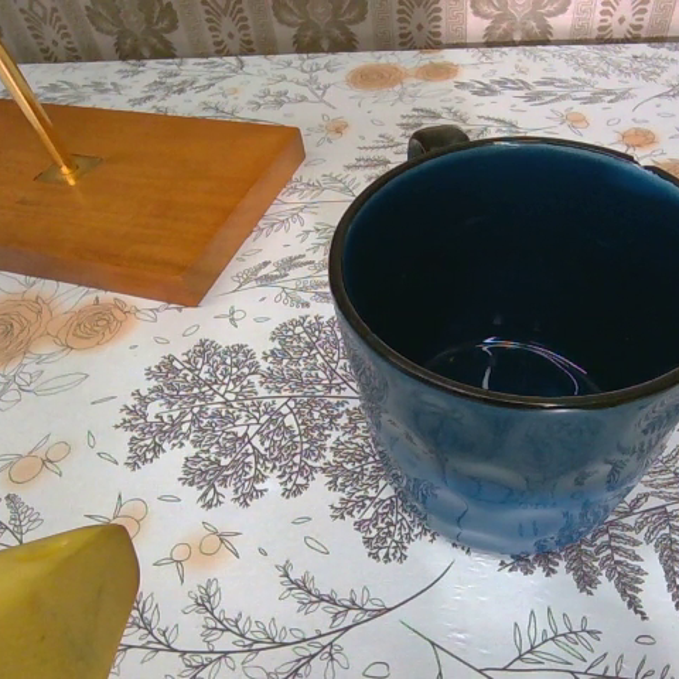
what sideways move puts the gripper in line with the dark blue mug at 535,340? Right: 4.5 cm
if the hand moves 6 cm straight ahead, does it still fall short of the dark blue mug at 535,340 Yes
